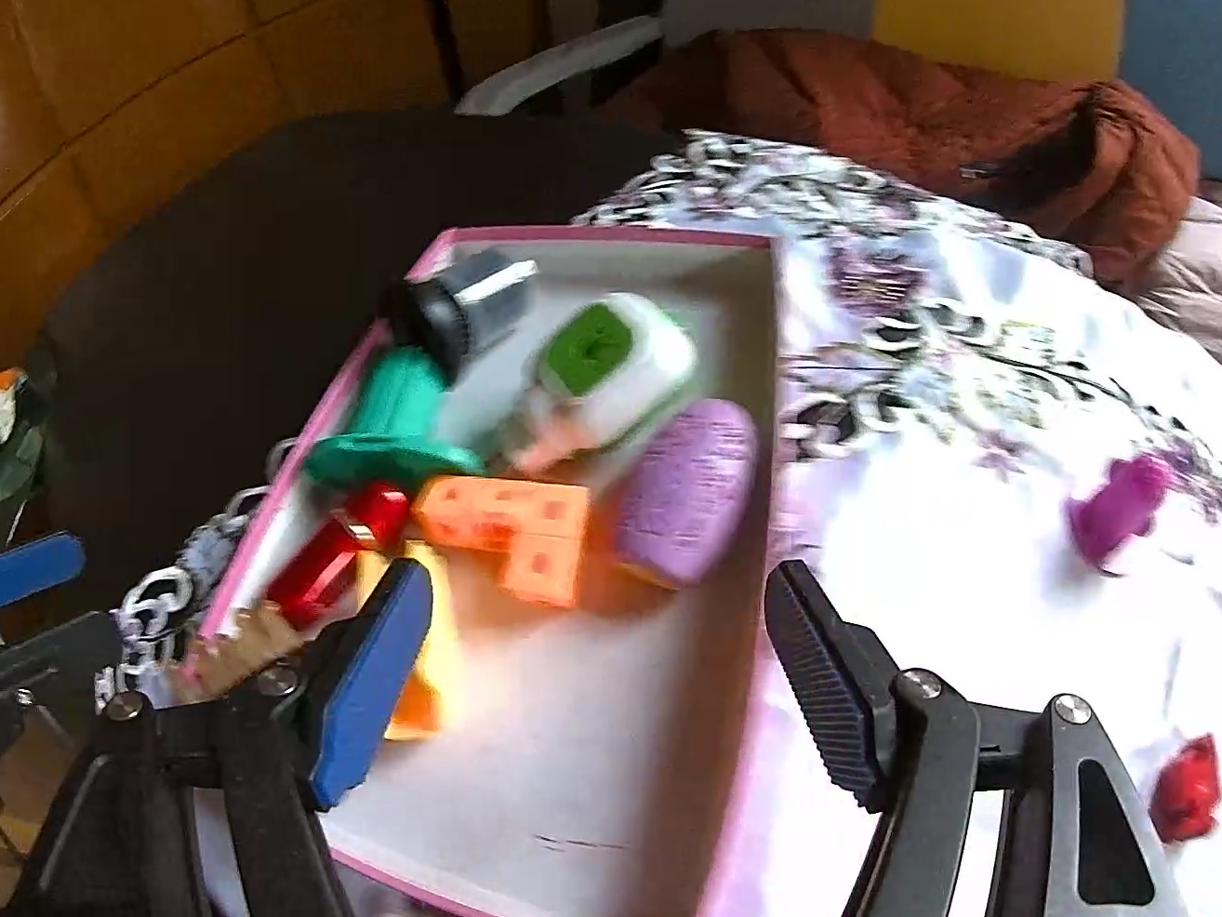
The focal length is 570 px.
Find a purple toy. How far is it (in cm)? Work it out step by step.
Location: (685, 495)
Edges: (638, 465), (739, 516)
Apparent span = sqrt((739 - 638)^2 + (516 - 465)^2) = 113 px
Actual span: about 3.9 cm
Depth = focal length * actual span / apparent span = 570 * 3.9 / 113 = 19.7 cm
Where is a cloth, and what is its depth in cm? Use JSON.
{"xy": [799, 87], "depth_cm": 55.6}
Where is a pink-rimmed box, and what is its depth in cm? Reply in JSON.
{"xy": [572, 814], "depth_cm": 14.6}
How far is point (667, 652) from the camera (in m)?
0.179
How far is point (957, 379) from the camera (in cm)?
24.0
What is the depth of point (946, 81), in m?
0.532
